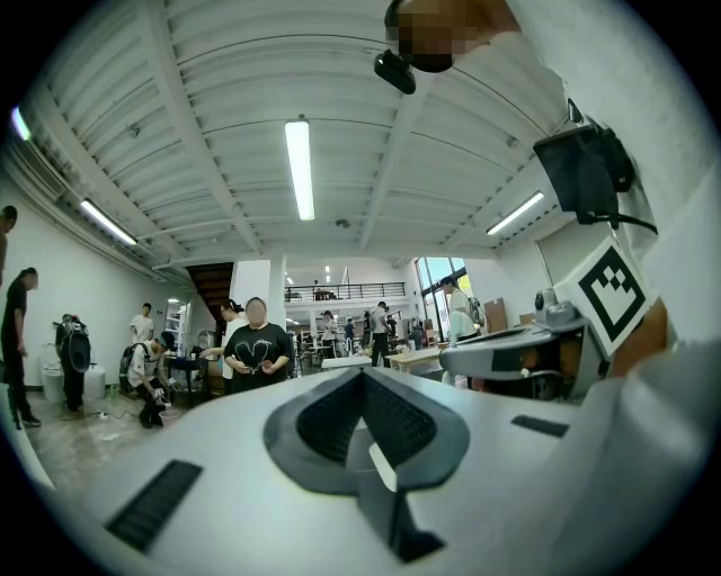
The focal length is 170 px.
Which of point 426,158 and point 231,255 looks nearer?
point 426,158

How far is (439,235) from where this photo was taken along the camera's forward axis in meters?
2.502

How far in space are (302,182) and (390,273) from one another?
2607mm

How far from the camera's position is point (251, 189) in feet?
5.220

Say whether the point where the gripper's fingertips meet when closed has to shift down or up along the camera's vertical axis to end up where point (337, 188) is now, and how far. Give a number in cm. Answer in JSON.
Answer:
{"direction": "up", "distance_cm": 114.8}

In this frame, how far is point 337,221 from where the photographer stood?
7.137 feet

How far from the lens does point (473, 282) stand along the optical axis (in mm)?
3164

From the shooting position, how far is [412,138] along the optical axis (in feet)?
3.796

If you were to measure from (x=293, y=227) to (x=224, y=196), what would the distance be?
1.007 meters

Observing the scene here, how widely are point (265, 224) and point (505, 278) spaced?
451.4cm

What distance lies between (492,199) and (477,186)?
367mm

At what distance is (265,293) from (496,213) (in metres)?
3.696

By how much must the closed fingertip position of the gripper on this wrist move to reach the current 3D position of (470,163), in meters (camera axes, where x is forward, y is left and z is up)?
(1.194, -1.086, 1.306)

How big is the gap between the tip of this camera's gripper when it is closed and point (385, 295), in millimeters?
3348

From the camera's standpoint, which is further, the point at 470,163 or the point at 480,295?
the point at 480,295

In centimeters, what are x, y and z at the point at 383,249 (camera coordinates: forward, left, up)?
(276.2, -36.9, 64.5)

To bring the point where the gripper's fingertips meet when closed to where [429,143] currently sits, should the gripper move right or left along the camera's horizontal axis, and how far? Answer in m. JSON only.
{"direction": "right", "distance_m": 0.601}

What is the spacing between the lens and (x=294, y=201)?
6.057 feet

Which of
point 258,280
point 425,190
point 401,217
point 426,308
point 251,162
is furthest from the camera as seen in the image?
point 426,308

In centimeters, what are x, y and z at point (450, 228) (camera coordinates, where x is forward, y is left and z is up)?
(233.4, -134.7, 89.9)

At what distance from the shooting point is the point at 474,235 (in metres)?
2.459

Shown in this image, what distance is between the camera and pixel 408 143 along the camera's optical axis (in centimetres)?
120.3

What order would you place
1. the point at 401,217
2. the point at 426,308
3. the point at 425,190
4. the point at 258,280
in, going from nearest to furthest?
the point at 425,190, the point at 401,217, the point at 258,280, the point at 426,308

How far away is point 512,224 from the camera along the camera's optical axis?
6.665ft

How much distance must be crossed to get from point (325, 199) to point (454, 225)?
1.846 meters

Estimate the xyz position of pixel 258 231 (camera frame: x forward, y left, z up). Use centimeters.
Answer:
(229.2, 157.0, 86.9)

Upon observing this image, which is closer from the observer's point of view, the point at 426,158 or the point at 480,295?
the point at 426,158
